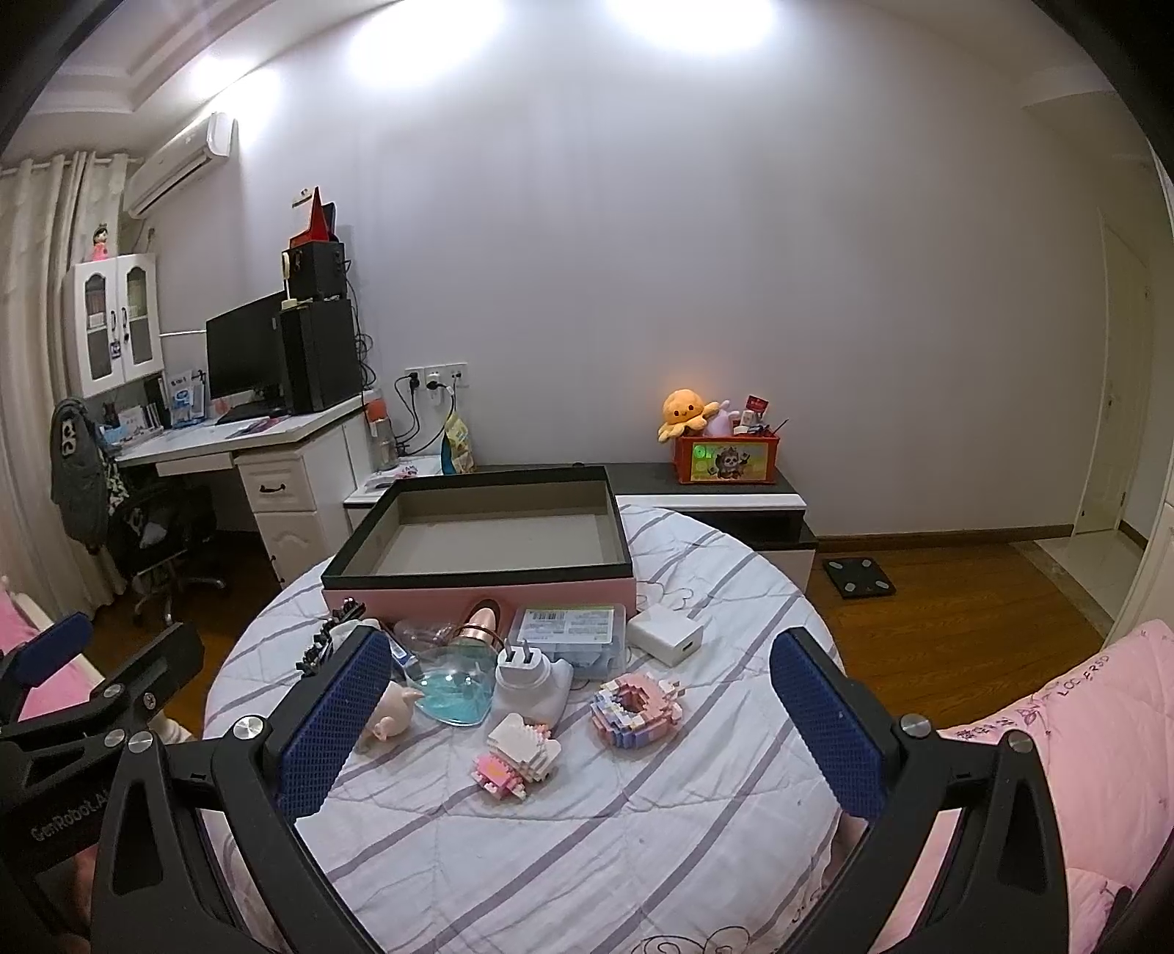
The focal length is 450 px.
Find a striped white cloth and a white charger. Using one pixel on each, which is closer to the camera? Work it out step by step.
Striped white cloth: at (588, 843), depth ≈ 19.9 cm
White charger: at (668, 630), depth ≈ 34.1 cm
Comparison: 19.9 < 34.1
Closer to the camera: striped white cloth
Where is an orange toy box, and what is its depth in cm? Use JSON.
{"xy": [728, 456], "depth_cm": 137.8}
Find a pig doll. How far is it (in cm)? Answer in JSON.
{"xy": [392, 707], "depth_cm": 25.8}
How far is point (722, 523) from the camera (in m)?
1.302
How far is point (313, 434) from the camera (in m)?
1.224
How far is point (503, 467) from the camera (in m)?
1.665
